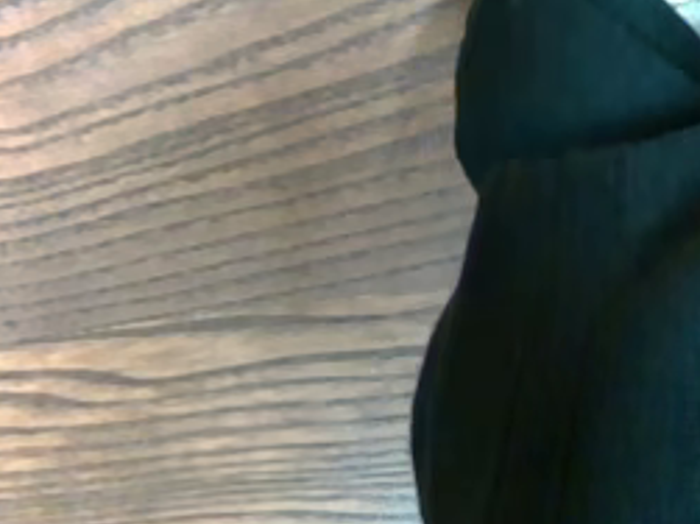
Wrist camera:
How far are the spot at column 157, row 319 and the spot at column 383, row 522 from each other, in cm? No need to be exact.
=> 8 cm
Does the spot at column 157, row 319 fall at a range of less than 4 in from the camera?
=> no
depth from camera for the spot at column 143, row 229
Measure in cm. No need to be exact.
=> 22 cm
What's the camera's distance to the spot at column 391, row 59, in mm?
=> 200 mm
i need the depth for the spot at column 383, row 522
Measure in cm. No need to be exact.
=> 23 cm
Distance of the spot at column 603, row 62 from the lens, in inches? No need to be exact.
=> 7 in
